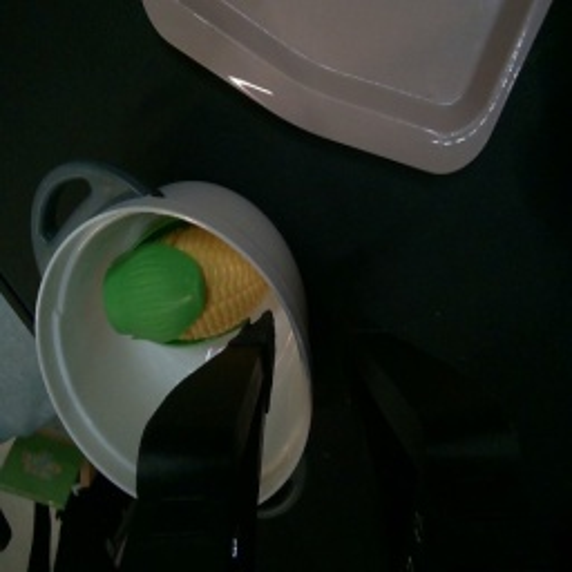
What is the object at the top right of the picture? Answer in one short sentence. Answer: It is a pale pinkish tray with a raised rim.
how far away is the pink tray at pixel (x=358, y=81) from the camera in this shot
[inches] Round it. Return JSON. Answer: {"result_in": 4}
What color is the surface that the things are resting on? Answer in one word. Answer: Black
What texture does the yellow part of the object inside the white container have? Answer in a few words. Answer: Bumpy rows of kernels
